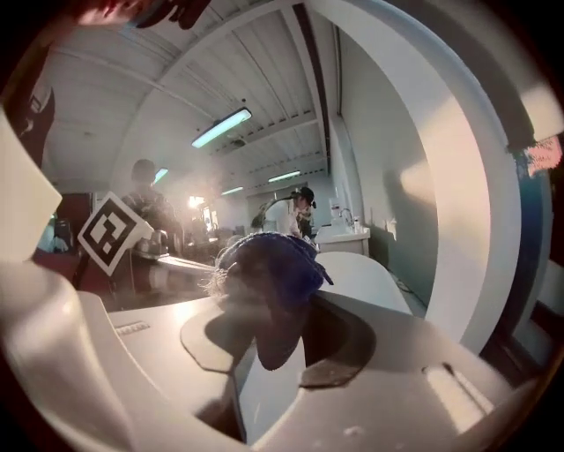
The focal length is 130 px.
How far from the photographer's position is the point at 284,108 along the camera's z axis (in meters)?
1.81

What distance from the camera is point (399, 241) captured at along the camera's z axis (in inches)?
30.30

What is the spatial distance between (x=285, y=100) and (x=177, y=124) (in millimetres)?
1796

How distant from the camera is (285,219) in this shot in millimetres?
1494

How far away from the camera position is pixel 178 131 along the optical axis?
1689mm

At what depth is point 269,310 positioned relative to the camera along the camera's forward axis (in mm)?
74

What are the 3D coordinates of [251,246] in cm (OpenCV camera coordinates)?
(-1.9, 1.4, 8.2)

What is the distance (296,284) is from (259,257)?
2.9cm

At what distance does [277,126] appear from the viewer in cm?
219.8

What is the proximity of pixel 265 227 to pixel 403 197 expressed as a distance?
4.324 ft

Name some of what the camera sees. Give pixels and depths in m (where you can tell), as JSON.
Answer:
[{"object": "cloth", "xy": [265, 261], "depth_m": 0.079}, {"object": "tub", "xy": [367, 268]}]

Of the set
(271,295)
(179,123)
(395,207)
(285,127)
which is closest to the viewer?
(271,295)

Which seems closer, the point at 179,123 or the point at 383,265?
the point at 383,265

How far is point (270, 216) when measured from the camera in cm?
149.9

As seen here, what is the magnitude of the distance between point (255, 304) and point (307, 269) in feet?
0.13

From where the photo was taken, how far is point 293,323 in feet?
0.25

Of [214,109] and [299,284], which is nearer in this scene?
[299,284]

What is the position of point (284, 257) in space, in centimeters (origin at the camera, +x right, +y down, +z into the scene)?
(0.2, 2.0, 8.1)
